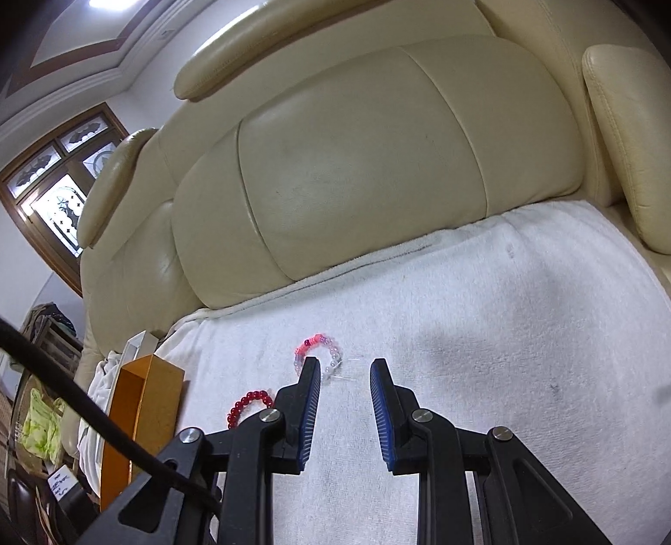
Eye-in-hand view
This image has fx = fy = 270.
**Please report the distance between the lens and pixel (298, 305).**
33.1cm

**Between the towel at pixel (511, 337) and pixel (181, 296), which is further from where the shot was taken?**
pixel (181, 296)

**Next: pixel (482, 327) or the box at pixel (141, 423), which is closer to the camera?**
pixel (482, 327)

**Which is nearer to us in this shot, pixel (397, 399) or pixel (286, 494)?**
pixel (397, 399)

**depth from camera for pixel (387, 182)**
28.2cm

**Between the towel at pixel (511, 337) and the box at pixel (141, 423), what's the distance?**
42.7cm

